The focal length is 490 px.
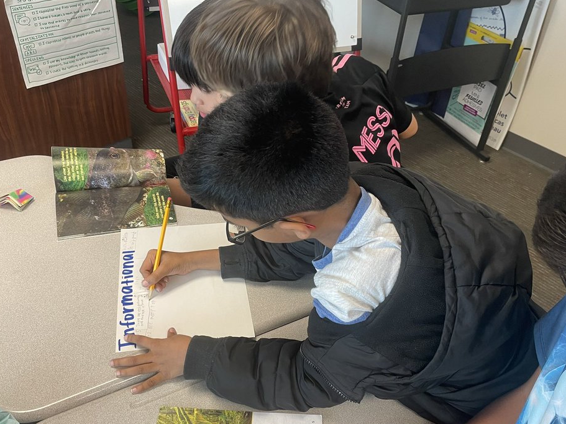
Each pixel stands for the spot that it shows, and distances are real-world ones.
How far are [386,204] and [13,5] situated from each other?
1.54m

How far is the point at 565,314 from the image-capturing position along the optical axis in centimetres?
71

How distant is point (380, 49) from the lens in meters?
2.95

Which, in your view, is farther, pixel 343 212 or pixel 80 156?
pixel 80 156

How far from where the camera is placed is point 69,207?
3.52 feet

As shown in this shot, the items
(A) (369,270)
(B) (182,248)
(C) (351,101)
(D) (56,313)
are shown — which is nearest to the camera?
(A) (369,270)

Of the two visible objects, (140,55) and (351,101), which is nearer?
(351,101)

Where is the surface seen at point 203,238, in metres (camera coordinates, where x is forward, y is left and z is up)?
(1.07, 0.17, -0.06)

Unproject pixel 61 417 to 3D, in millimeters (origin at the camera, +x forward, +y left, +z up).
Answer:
(721, 334, -310)

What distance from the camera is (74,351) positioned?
805 mm

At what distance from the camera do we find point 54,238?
101cm

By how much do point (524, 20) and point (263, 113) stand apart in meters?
2.09

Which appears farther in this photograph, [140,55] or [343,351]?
[140,55]

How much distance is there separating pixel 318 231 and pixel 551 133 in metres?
2.20

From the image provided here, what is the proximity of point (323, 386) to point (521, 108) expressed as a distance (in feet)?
7.68

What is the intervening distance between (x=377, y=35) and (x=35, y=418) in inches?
108

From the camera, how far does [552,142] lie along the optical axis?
2506 millimetres

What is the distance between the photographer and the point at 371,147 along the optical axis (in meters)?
1.33

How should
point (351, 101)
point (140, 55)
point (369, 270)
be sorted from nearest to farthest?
point (369, 270) → point (351, 101) → point (140, 55)

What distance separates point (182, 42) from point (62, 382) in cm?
77

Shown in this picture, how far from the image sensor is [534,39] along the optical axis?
2389 mm

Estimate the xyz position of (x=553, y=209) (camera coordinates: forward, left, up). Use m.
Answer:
(0.49, -0.27, 0.00)

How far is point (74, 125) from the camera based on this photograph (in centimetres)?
208
